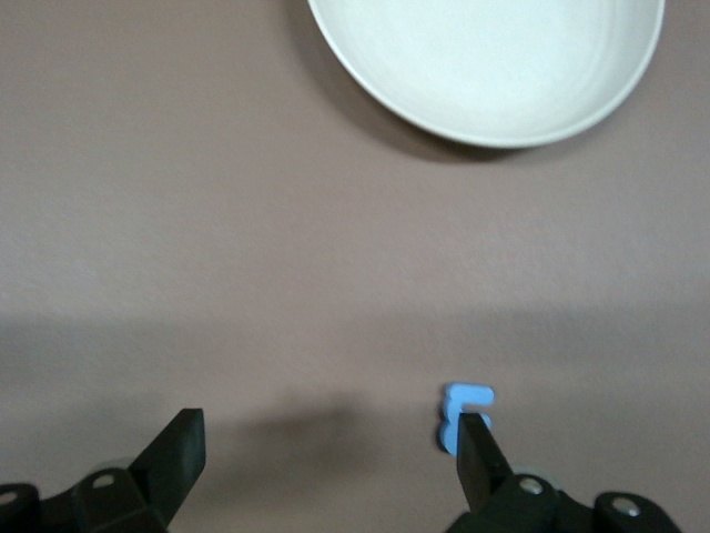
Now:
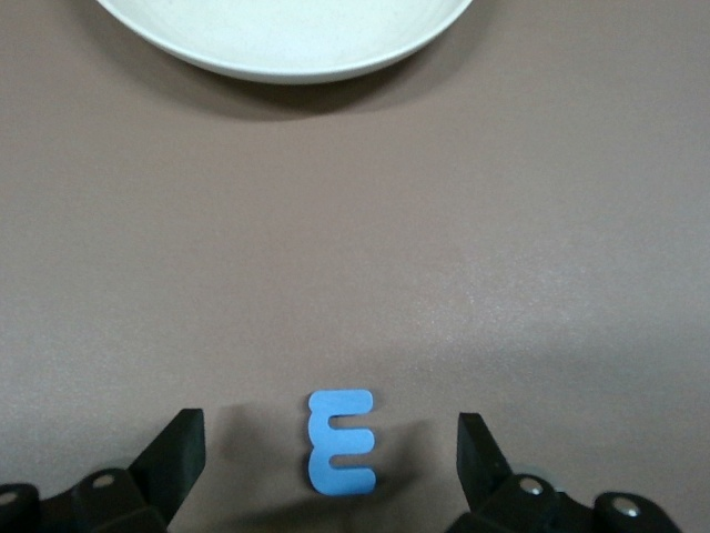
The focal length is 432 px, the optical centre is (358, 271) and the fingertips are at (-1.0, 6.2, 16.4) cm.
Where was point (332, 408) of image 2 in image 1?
[464, 397]
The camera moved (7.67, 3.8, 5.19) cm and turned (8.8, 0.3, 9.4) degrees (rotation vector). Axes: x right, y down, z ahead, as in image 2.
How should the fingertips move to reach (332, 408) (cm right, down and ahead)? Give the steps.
Same point in image 1: (464, 397)
Lens distortion: small
Corrected for the turn = (464, 397) rotated by (-8.8, -0.3, -9.4) degrees = (493, 452)
Parallax in x = 493 - 332 = 161 px
Pixels from centre = 493 - 358 = 135 px
Depth = (focal length · move right - pixels from centre · move ahead) / parallax = (432 · 7.67 - 135 · 5.19) / 161 = (3313.44 - 700.65) / 161 = 2612.79 / 161 = 16.2 cm
Right of the camera = (x - centre x) · depth / focal length = (332 - 358) · 16.2 / 432 = -1.0 cm
Down from the camera = (y - centre y) · depth / focal length = (408 - 271) · 16.2 / 432 = 5.1 cm
Offset = (right, down, depth) - fingertips = (-1.0, 5.1, 16.2) - (-1.0, 6.2, 16.4) = (0.0, -1.1, -0.2) cm
Between the fingers? maybe
